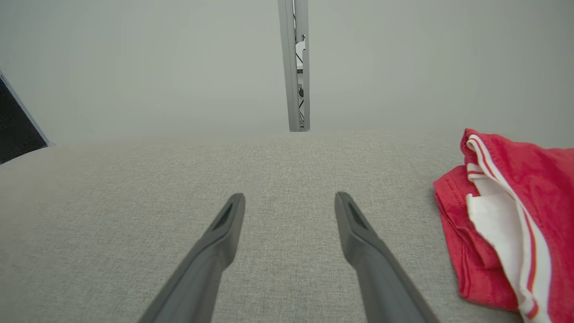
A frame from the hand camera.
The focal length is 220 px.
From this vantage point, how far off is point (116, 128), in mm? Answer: 799 millimetres
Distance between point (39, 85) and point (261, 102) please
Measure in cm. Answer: 77.5 centimetres
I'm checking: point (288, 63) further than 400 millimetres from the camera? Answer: yes
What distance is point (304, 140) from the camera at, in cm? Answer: 37.9 centimetres
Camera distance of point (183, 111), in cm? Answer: 73.6 centimetres
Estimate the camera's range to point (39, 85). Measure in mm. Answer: 745 millimetres
